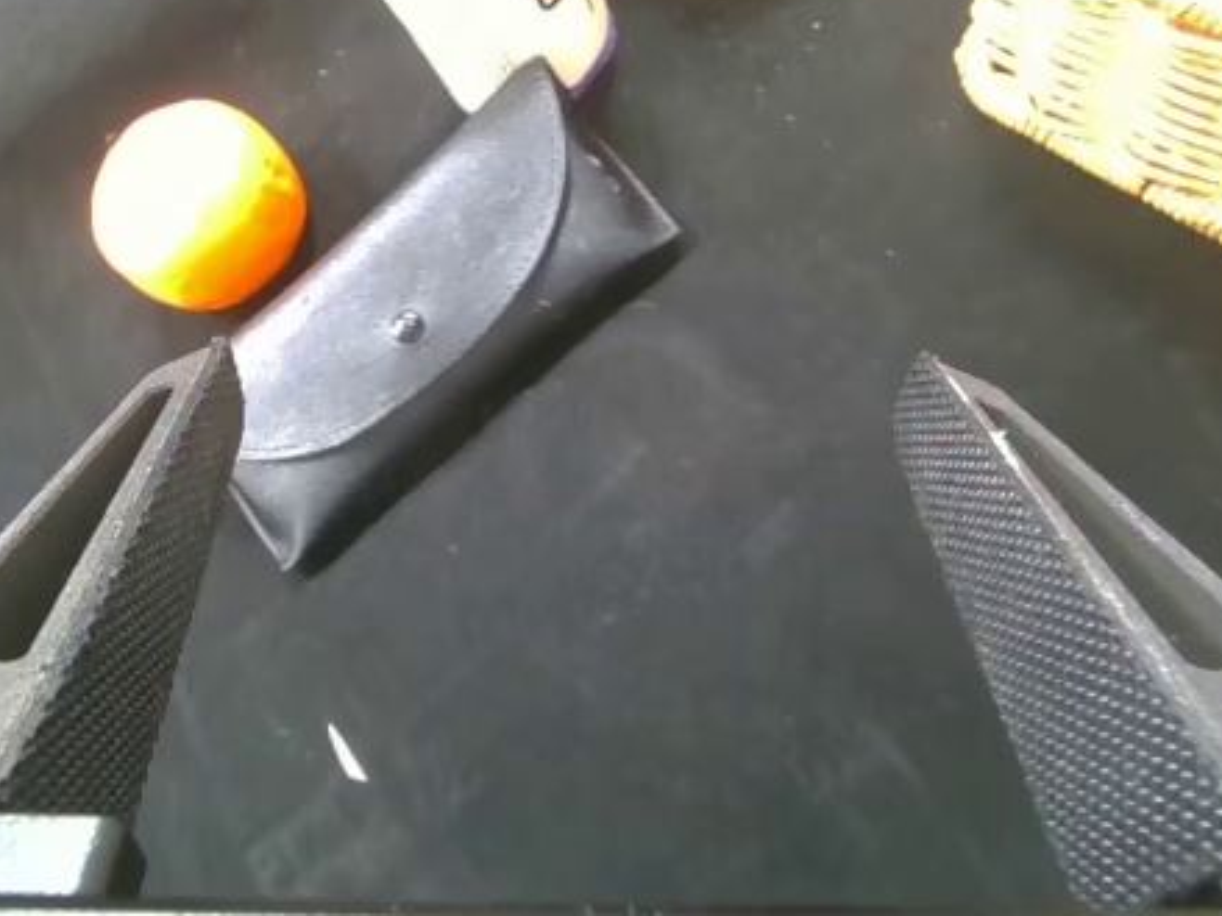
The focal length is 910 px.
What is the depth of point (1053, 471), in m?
0.102
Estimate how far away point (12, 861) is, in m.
0.071
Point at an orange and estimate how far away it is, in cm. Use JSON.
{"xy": [201, 201], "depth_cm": 30.8}
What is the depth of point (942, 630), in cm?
20.9
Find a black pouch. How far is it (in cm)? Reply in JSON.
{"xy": [521, 224], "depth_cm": 26.6}
